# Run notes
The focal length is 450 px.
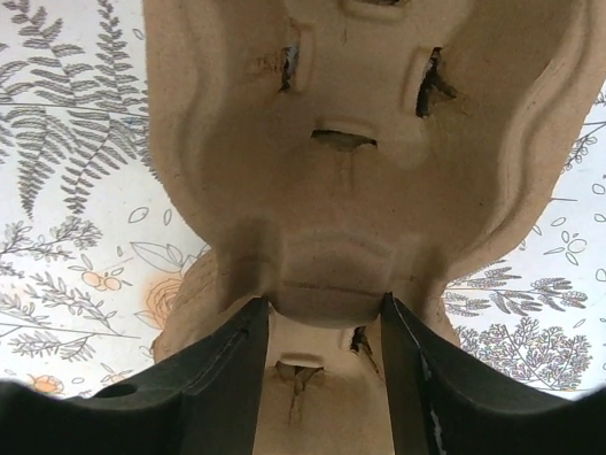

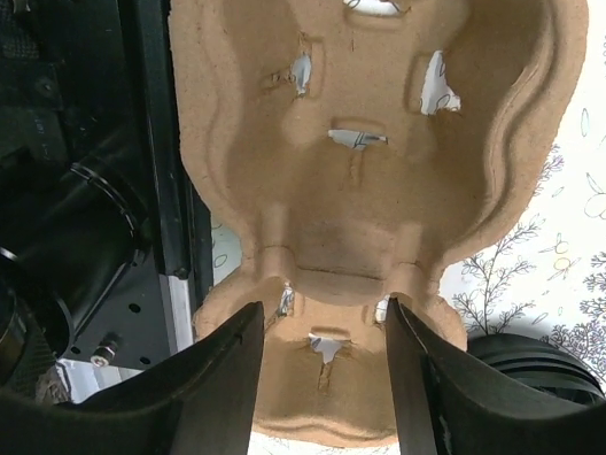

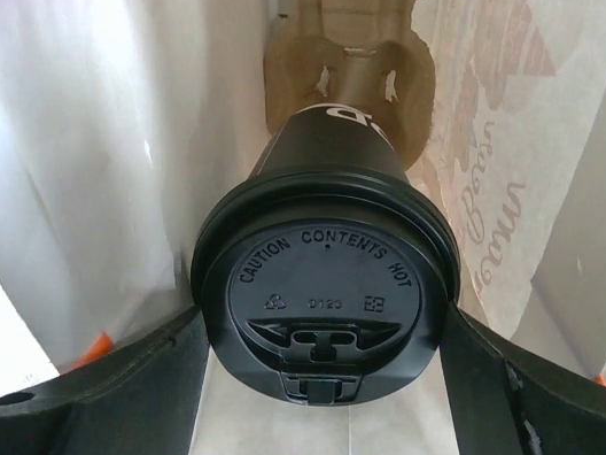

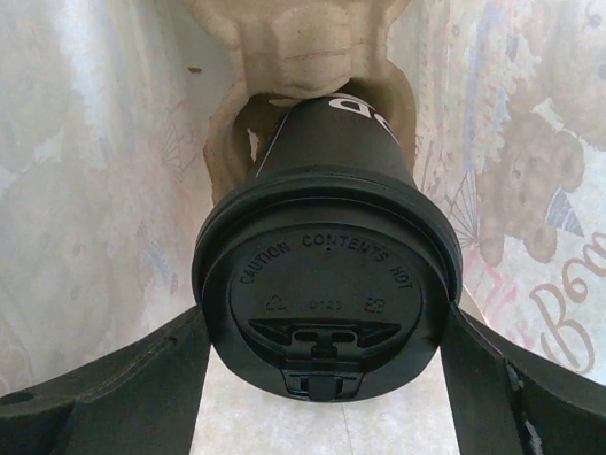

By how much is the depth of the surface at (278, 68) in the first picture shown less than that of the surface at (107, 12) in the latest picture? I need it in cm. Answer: 7.3 centimetres
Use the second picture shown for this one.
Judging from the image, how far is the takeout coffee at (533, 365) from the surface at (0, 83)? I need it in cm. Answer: 24.5 centimetres
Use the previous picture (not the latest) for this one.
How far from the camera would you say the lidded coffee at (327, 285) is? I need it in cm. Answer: 12.4 centimetres
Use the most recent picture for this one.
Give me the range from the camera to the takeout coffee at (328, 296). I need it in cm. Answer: 12.4 centimetres
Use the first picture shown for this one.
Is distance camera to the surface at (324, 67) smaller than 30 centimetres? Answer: Yes
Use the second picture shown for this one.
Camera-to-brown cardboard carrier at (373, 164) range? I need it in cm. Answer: 16.3 centimetres
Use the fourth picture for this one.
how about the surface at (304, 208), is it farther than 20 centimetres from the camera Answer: No
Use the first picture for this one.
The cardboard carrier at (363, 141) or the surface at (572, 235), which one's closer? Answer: The cardboard carrier at (363, 141)
